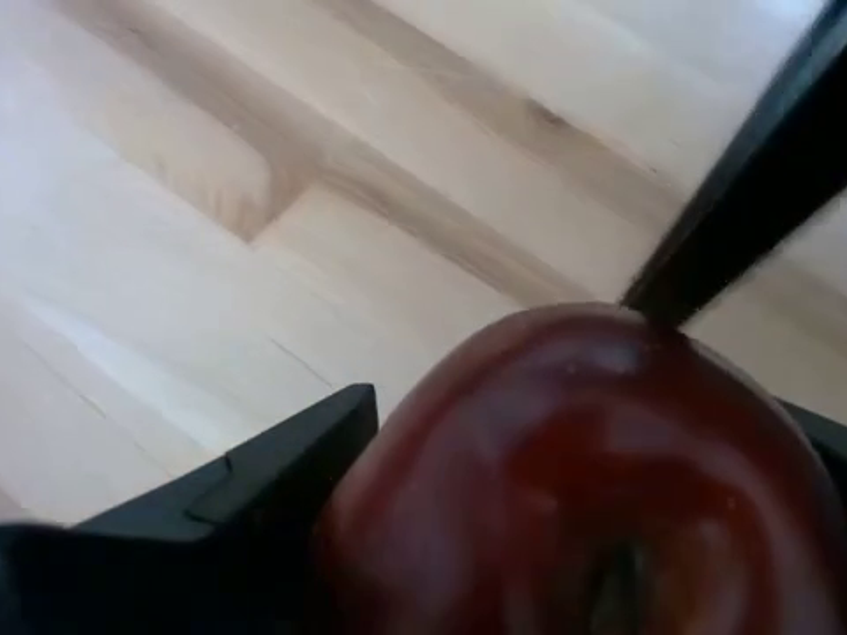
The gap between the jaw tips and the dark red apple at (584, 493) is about 5 centimetres.
